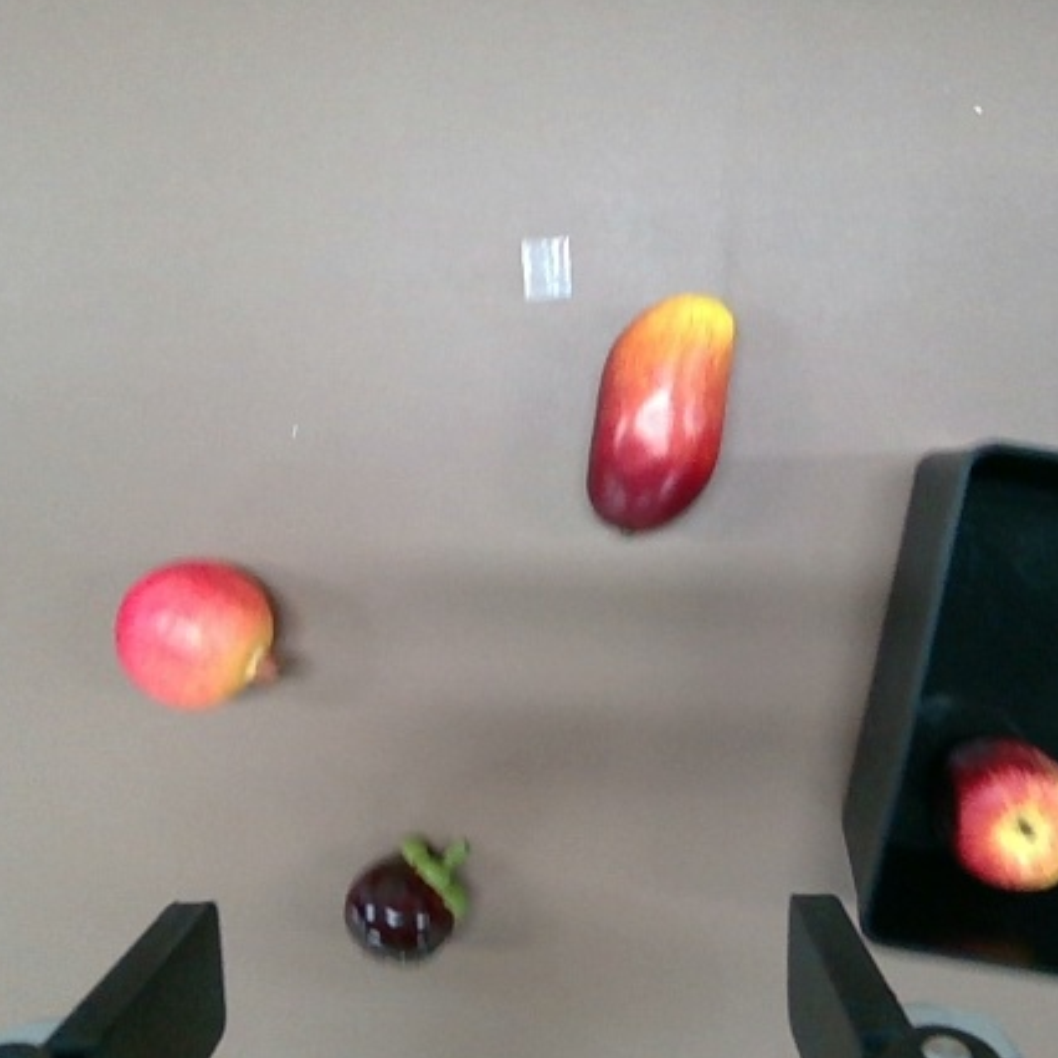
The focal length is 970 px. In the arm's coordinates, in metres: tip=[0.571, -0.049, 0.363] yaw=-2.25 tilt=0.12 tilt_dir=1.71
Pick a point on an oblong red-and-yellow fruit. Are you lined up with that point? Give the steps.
Oblong red-and-yellow fruit: pixel (659, 411)
Going straight down, the gripper lands at: (608, 553)
Error right in the picture ~ 0.027 m
Error up in the picture ~ 0.077 m
Picture right, in the arm's axes = (cos(yaw), sin(yaw)) = (cos(-2.25), sin(-2.25)) = (-0.628, -0.778)
Picture up, in the arm's axes = (-sin(yaw), cos(yaw)) = (0.778, -0.628)
Move = error right * picture right + error up * picture up = 0.027 * (-0.628, -0.778) + 0.077 * (0.778, -0.628) = (0.043, -0.069) m
Goal = tip + move = (0.571, -0.049) + (0.043, -0.069) = (0.614, -0.118) m
Length of the move = sqrt(0.043**2 + (-0.069)**2) = 0.081 m
Lined up (within 0.02 m)? 0.081 >= 0.02, so no
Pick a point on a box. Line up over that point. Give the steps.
Box: pixel (900, 671)
Going straight down, the gripper lands at: (608, 553)
Error right in the picture ~ 0.142 m
Error up in the picture ~ -0.047 m
Picture right, in the arm's axes = (cos(yaw), sin(yaw)) = (cos(-2.25), sin(-2.25)) = (-0.628, -0.778)
Picture up, in the arm's axes = (-sin(yaw), cos(yaw)) = (0.778, -0.628)
Move = error right * picture right + error up * picture up = 0.142 * (-0.628, -0.778) + (-0.047) * (0.778, -0.628) = (-0.126, -0.081) m
Goal = tip + move = (0.571, -0.049) + (-0.126, -0.081) = (0.445, -0.130) m
Length of the move = sqrt((-0.126)**2 + (-0.081)**2) = 0.150 m
Lined up to begin with (within 0.02 m)? 0.150 >= 0.02, so no
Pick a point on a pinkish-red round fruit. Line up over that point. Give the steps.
Pinkish-red round fruit: pixel (194, 634)
Going straight down, the gripper lands at: (608, 553)
Error right in the picture ~ -0.206 m
Error up in the picture ~ -0.030 m
Picture right, in the arm's axes = (cos(yaw), sin(yaw)) = (cos(-2.25), sin(-2.25)) = (-0.628, -0.778)
Picture up, in the arm's axes = (-sin(yaw), cos(yaw)) = (0.778, -0.628)
Move = error right * picture right + error up * picture up = -0.206 * (-0.628, -0.778) + (-0.030) * (0.778, -0.628) = (0.106, 0.179) m
Goal = tip + move = (0.571, -0.049) + (0.106, 0.179) = (0.677, 0.130) m
Length of the move = sqrt(0.106**2 + 0.179**2) = 0.208 m
Lined up to begin with (within 0.02 m)? 0.208 >= 0.02, so no
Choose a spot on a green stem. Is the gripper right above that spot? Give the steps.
Green stem: pixel (443, 875)
Going straight down, the gripper lands at: (608, 553)
Error right in the picture ~ -0.092 m
Error up in the picture ~ -0.176 m
Picture right, in the arm's axes = (cos(yaw), sin(yaw)) = (cos(-2.25), sin(-2.25)) = (-0.628, -0.778)
Picture up, in the arm's axes = (-sin(yaw), cos(yaw)) = (0.778, -0.628)
Move = error right * picture right + error up * picture up = -0.092 * (-0.628, -0.778) + (-0.176) * (0.778, -0.628) = (-0.079, 0.182) m
Goal = tip + move = (0.571, -0.049) + (-0.079, 0.182) = (0.492, 0.133) m
Length of the move = sqrt((-0.079)**2 + 0.182**2) = 0.198 m
Lined up (within 0.02 m)? 0.198 >= 0.02, so no
